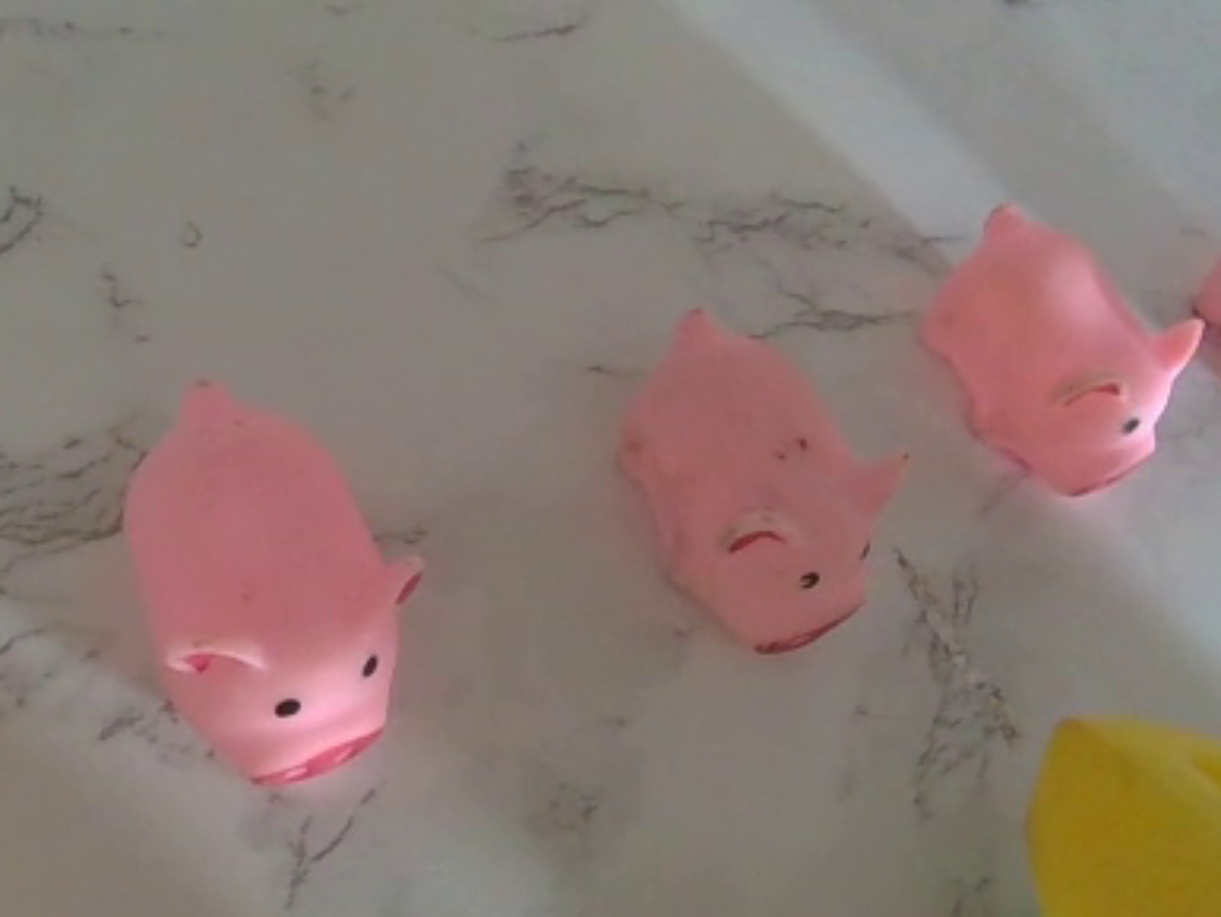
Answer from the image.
Question: right or left: to end up in the horizontal centre of the frame, which way does the pink pig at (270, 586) move?
(1) left
(2) right
Answer: (2)

Question: Is the pink pig narrow enough for a 0.5 inches grip?
(1) No
(2) Yes
Answer: (1)

